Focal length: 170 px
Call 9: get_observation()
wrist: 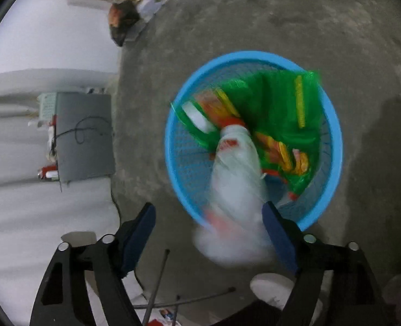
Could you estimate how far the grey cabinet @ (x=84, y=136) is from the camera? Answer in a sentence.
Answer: The distance between the camera and the grey cabinet @ (x=84, y=136) comes out to 0.853m.
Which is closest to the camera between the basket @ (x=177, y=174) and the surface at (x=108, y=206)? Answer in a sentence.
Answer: For the basket @ (x=177, y=174) versus the surface at (x=108, y=206), closer to the camera is the basket @ (x=177, y=174).
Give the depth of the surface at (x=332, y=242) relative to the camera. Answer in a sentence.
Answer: From the lens, the surface at (x=332, y=242) is about 0.277m away.
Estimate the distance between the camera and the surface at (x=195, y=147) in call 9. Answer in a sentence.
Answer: In camera coordinates, the surface at (x=195, y=147) in call 9 has a depth of 0.292m.
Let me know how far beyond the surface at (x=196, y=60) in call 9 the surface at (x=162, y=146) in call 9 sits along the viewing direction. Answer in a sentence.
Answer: Measured from the camera, the surface at (x=162, y=146) in call 9 sits behind the surface at (x=196, y=60) in call 9 by 0.146m.
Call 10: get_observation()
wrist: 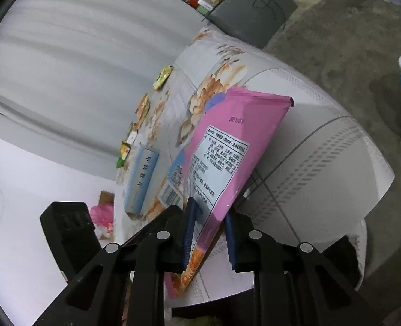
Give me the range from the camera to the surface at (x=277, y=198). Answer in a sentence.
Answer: The distance between the lens and the surface at (x=277, y=198) is 0.106m.
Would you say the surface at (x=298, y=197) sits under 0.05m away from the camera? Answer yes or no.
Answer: no
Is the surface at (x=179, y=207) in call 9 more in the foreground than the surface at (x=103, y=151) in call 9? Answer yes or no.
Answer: yes
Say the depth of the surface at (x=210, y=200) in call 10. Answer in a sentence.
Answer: In camera coordinates, the surface at (x=210, y=200) in call 10 has a depth of 0.120m.
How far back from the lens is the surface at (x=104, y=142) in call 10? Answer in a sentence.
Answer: The z-distance from the camera to the surface at (x=104, y=142) in call 10 is 1.169m.
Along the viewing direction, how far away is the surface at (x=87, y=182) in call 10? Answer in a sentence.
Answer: Seen from the camera, the surface at (x=87, y=182) in call 10 lies at a depth of 1.141m.
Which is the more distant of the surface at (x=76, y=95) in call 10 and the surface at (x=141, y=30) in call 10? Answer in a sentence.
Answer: Comparing the surface at (x=141, y=30) in call 10 and the surface at (x=76, y=95) in call 10, the more distant object is the surface at (x=76, y=95) in call 10.
